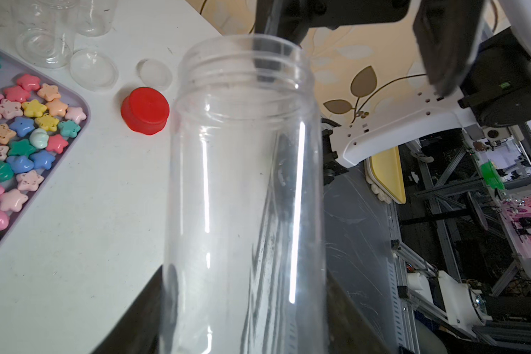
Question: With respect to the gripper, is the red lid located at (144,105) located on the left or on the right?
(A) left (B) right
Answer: A

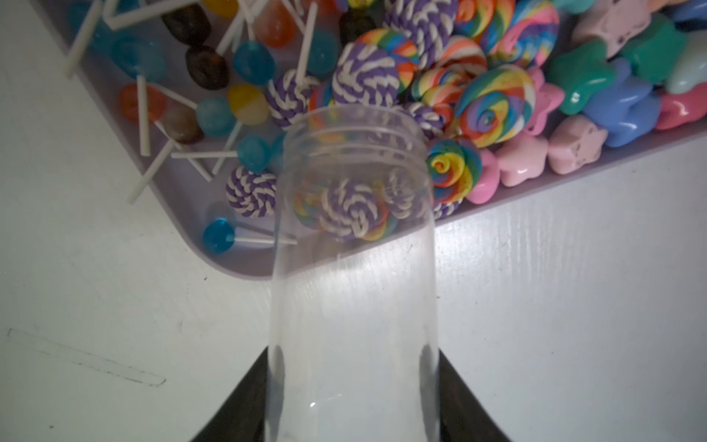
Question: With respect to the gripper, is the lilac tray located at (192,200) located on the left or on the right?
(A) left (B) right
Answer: A

